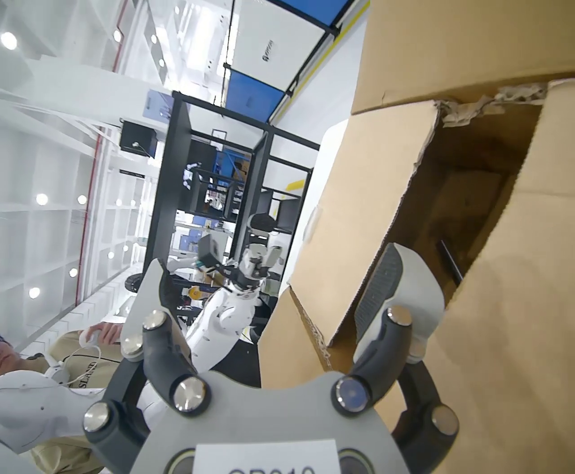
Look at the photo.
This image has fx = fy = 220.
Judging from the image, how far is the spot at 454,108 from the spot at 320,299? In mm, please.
Close to 206 millimeters.

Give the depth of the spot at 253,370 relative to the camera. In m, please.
It's roughly 0.894 meters from the lens.

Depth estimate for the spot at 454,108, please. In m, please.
Approximately 0.130 meters.

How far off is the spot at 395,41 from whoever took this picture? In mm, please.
The depth is 172 millimeters.

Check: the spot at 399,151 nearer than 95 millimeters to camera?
No.

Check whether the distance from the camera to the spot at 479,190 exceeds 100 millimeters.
Yes.

